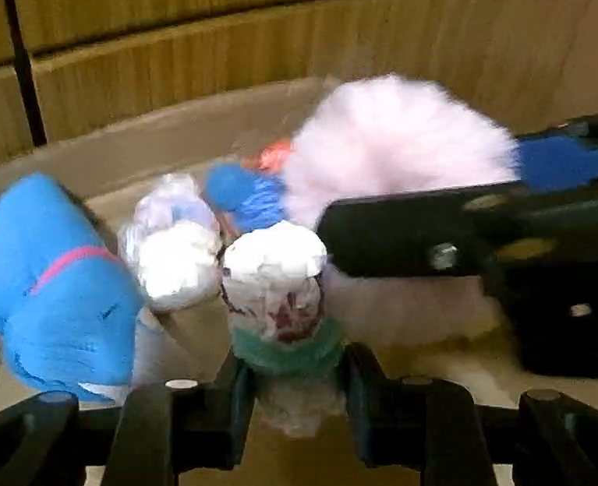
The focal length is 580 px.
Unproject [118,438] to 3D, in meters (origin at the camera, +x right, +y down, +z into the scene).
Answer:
(-0.028, 0.030, 0.082)

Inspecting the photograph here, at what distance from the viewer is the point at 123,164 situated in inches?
8.05

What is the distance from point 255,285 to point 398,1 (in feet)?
0.55

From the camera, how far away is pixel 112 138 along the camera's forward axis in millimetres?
198

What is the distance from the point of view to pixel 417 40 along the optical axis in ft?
0.84

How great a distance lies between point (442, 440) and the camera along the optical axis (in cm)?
8.2

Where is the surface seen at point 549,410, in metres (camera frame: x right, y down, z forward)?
(0.042, 0.028, 0.087)

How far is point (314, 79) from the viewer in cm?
23.2

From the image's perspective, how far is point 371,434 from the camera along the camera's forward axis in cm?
9.8

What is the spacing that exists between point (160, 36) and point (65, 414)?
0.15 meters

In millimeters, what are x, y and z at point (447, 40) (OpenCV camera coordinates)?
(73, -100, 267)

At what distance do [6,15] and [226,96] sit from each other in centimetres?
8.8

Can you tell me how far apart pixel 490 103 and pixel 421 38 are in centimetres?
9.3

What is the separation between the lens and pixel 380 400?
106mm

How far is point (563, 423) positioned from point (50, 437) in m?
0.08

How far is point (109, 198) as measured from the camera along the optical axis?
0.21 m

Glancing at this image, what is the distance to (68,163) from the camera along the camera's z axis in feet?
0.64

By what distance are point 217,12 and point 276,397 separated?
143mm
